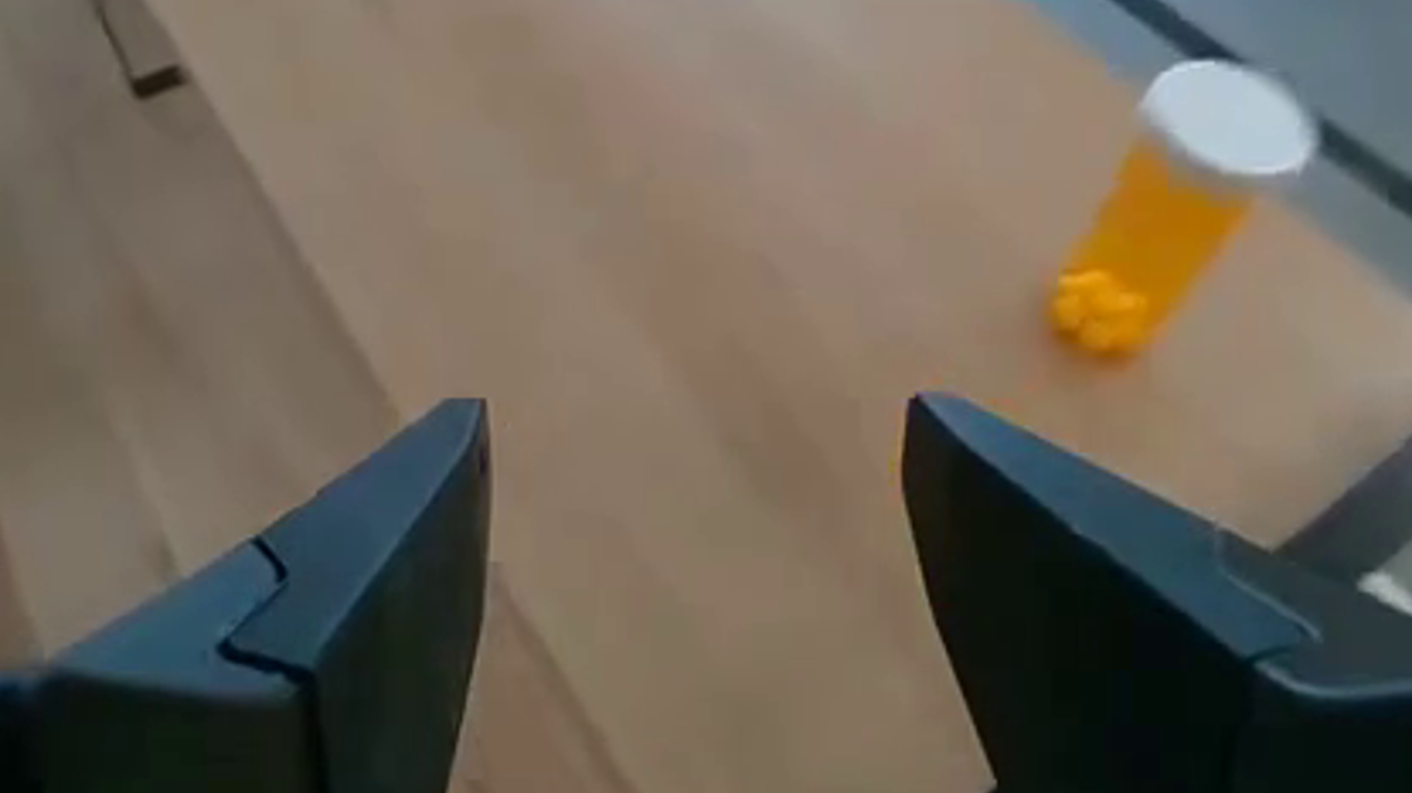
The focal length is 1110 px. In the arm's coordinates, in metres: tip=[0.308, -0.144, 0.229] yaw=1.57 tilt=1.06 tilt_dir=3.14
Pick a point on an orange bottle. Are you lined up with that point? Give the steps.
Orange bottle: pixel (1172, 205)
Spot straight below the gripper: (671, 727)
Offset right in the image ~ 0.087 m
Offset up in the image ~ 0.073 m
Image right, in the arm's axes = (cos(yaw), sin(yaw)) = (cos(1.57), sin(1.57)) = (0.001, 1.000)
Image up, in the arm's axes = (-sin(yaw), cos(yaw)) = (-1.000, 0.001)
Move = offset right * image right + offset up * image up = 0.087 * (0.001, 1.000) + 0.073 * (-1.000, 0.001) = (-0.073, 0.087) m
Goal = tip + move = (0.308, -0.144) + (-0.073, 0.087) = (0.235, -0.057) m
Length of the move = sqrt((-0.073)**2 + 0.087**2) = 0.114 m
Lined up (within 0.02 m)? 0.114 >= 0.02, so no
